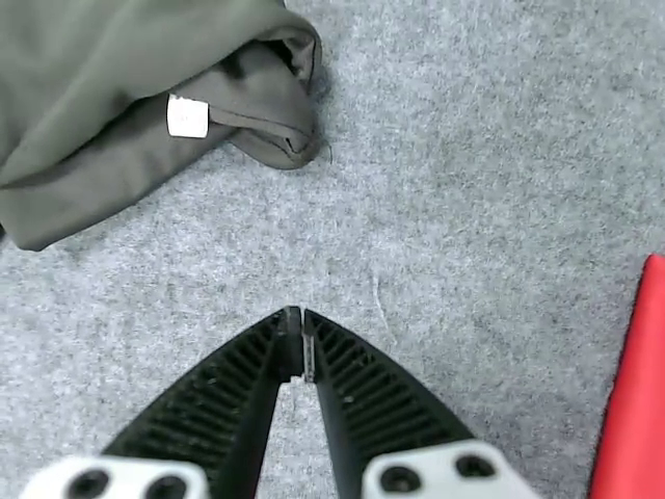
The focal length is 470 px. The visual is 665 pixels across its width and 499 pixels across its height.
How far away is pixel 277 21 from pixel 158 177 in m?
0.075

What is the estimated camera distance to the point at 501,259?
21.1cm

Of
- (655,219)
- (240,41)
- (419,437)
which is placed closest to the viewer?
(419,437)

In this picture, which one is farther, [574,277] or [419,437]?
[574,277]

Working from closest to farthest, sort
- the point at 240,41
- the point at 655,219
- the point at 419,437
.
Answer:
the point at 419,437 → the point at 240,41 → the point at 655,219

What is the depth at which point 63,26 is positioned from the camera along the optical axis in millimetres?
164

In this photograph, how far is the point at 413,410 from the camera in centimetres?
9.0

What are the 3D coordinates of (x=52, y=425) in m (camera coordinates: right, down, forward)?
(-0.127, 0.086, 0.225)

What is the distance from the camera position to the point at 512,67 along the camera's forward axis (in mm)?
197

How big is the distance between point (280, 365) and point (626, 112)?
180 mm

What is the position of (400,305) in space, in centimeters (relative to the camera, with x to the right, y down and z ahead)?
(3.6, 2.8, 21.4)

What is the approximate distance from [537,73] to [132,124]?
6.51 inches

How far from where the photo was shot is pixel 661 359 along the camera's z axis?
8.48 inches

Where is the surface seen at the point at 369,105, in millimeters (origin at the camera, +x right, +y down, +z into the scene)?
(20, -58, 199)

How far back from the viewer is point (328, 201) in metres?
0.204

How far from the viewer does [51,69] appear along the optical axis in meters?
0.168

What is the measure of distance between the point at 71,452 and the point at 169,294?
0.096 meters

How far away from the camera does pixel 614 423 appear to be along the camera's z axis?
0.226 meters

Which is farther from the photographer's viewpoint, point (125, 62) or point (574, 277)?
point (574, 277)

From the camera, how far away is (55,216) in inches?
7.24

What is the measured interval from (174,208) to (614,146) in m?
0.189

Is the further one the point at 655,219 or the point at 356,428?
the point at 655,219

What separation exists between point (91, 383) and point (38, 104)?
12.4 cm
